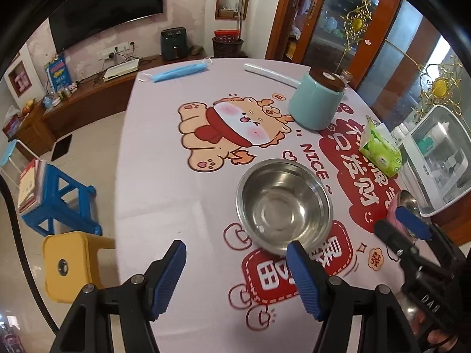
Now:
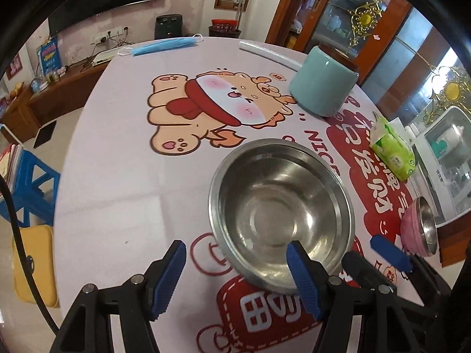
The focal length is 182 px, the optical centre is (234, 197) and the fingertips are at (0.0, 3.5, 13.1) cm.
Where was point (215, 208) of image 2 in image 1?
[240, 207]
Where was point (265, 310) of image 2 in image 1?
[274, 273]
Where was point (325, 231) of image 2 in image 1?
[313, 219]
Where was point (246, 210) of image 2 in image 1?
[258, 207]
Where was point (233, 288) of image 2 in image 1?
[252, 258]
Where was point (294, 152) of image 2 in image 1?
[290, 167]
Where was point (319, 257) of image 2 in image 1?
[308, 237]
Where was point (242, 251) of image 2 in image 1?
[258, 234]
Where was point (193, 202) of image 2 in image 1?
[224, 204]
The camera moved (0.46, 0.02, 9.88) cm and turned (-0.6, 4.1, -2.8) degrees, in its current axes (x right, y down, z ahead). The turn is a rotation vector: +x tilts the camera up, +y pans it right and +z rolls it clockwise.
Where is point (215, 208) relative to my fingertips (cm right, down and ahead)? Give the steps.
In image 1: (240, 207)
Lens distortion: small
Without the rotation = (240, 207) rotated by (0.6, -4.1, 2.8) degrees = (227, 205)
Parallax in x = 227 − 215 = 12 px
Pixels from centre = 227 − 234 = -7 px
Depth = (focal length × move right − pixels from centre × move ahead) / parallax = (182 × 0.46 − (-7) × 9.88) / 12 = (83.72 − (-69.16)) / 12 = 152.88 / 12 = 12.7 cm
Right of the camera = (x − centre x) × depth / focal length = (215 − 234) × 12.7 / 182 = -1.3 cm
Down from the camera = (y − centre y) × depth / focal length = (208 − 197) × 12.7 / 182 = 0.8 cm
Offset = (right, down, depth) − fingertips = (-1.3, 0.8, 12.7) − (0.0, 3.5, 13.1) = (-1.3, -2.7, -0.4) cm
Would the fingertips close on that exact spot? no
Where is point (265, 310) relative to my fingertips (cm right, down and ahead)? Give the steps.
In image 1: (274, 273)
Lens distortion: too large to triangulate
Depth ≈ 15.6 cm
Right of the camera ≈ 3.1 cm
Down from the camera ≈ 11.4 cm
Offset = (right, down, depth) − fingertips = (3.1, 11.4, 15.6) − (0.0, 3.5, 13.1) = (3.1, 7.9, 2.5) cm
Would the fingertips close on that exact spot? no
